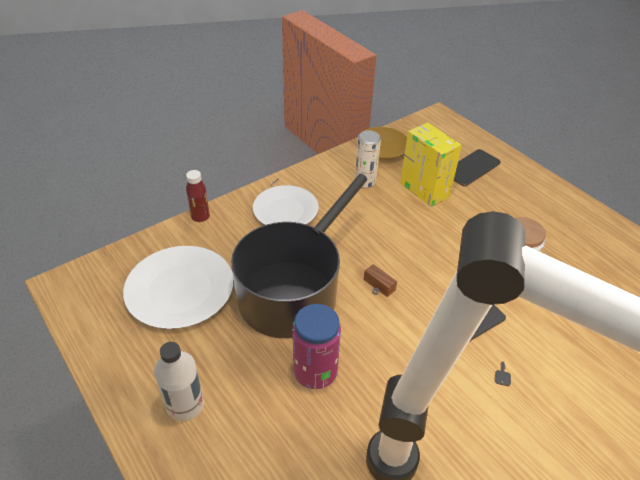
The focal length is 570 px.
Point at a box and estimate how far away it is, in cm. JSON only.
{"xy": [429, 163], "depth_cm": 128.1}
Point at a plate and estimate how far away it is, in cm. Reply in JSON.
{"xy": [285, 205], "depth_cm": 133.0}
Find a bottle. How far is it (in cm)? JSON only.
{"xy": [197, 197], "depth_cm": 123.9}
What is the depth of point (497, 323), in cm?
110.0
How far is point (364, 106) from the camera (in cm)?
264.8
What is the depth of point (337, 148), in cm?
149.8
